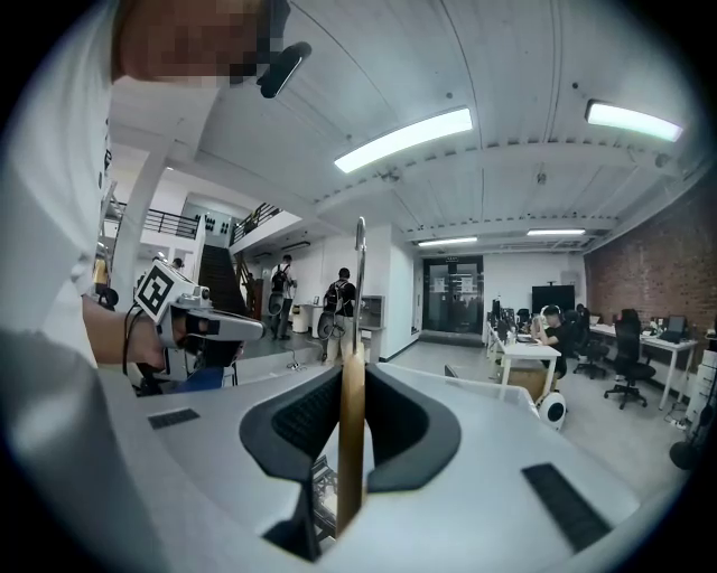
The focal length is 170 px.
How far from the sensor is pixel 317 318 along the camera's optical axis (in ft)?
11.903

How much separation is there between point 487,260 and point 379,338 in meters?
3.961

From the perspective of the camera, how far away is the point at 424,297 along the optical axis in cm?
543.0

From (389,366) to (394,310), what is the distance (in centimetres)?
275.0

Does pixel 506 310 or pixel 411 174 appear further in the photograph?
pixel 506 310

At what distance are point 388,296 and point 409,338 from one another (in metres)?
1.693

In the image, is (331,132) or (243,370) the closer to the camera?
(331,132)

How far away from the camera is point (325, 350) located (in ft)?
10.586

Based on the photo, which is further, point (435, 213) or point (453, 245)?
point (453, 245)

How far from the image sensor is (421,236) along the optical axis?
3.761 meters

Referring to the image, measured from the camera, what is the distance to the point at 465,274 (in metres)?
4.718

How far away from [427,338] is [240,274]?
653.9cm

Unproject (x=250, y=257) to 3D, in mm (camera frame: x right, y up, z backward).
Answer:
(-4179, 982, -5820)

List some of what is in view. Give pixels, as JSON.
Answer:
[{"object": "wooden hanger", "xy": [350, 459]}]

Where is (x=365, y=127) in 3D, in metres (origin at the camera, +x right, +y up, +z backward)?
(0.066, 1.558, -1.325)

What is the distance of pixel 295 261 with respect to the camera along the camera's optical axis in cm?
512.6

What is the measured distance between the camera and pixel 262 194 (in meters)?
2.151

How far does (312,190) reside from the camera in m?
2.498
